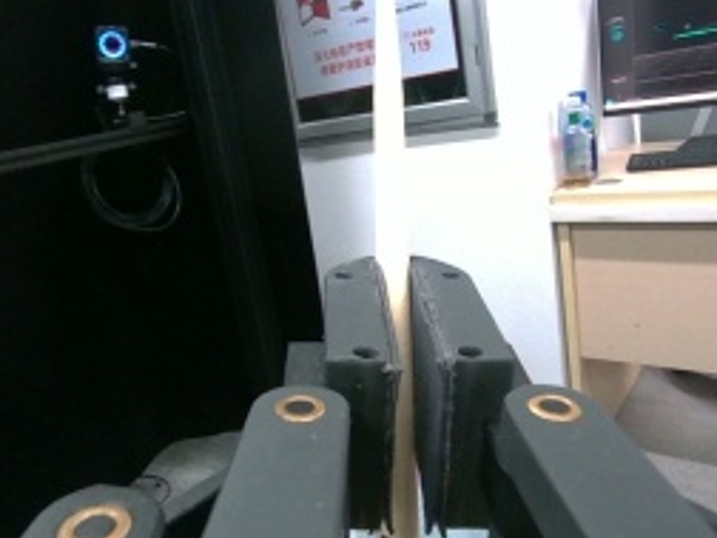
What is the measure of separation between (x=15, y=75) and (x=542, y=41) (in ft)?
3.674

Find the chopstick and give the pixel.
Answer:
[388, 112]

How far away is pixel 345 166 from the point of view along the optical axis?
1.726m

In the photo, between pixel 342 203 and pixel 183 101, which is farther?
pixel 342 203

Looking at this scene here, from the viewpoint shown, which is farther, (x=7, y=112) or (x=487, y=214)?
(x=487, y=214)

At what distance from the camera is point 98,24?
139.4 centimetres

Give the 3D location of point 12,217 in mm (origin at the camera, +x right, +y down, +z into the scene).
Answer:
(-741, -110, 1298)

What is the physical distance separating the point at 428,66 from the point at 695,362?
89.2 cm

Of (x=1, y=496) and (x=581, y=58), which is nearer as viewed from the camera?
(x=1, y=496)

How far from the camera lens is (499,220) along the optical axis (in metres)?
1.505

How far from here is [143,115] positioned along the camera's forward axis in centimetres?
148.2

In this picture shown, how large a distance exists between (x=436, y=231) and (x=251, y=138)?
1.788ft

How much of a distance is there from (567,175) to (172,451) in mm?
1241

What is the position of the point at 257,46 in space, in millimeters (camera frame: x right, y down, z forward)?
(-258, -565, 1567)

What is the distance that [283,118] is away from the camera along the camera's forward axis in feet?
5.284

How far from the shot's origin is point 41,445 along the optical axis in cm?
139.2

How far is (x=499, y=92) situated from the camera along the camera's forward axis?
139.5 cm

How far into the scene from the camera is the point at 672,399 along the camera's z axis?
1.821 metres
